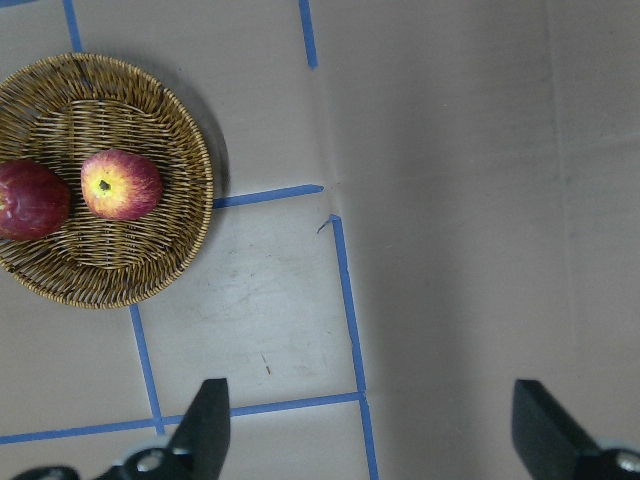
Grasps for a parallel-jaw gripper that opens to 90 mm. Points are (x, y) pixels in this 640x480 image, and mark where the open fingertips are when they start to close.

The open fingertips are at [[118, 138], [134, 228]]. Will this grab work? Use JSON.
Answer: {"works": true}

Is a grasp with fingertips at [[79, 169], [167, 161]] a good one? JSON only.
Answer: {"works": true}

